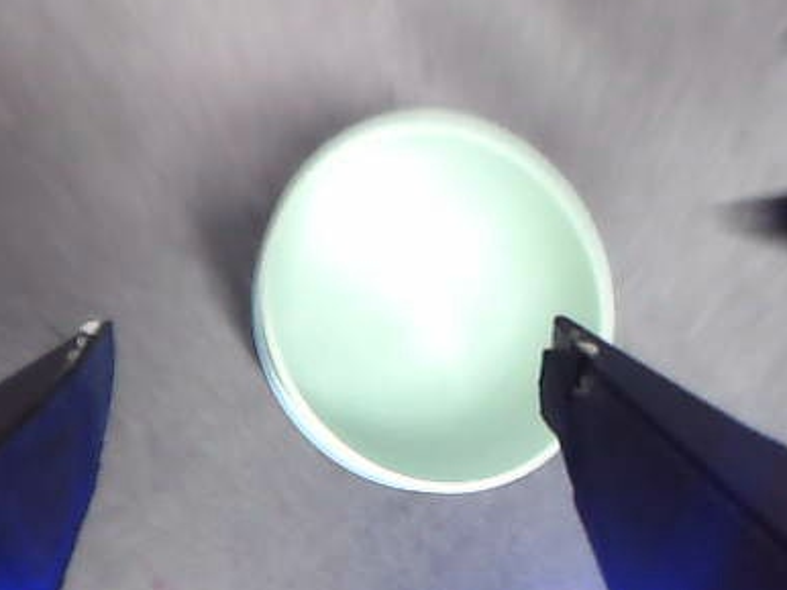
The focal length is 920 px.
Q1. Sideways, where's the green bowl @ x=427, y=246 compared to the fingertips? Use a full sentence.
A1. The side-to-side move that centers the gripper on the green bowl @ x=427, y=246 is 0.046 m right.

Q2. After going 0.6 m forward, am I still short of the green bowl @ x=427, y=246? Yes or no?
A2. no

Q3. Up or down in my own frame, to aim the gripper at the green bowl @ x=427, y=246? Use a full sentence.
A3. In the gripper's frame, pointing straight at the green bowl @ x=427, y=246 requires the gripper to move down.

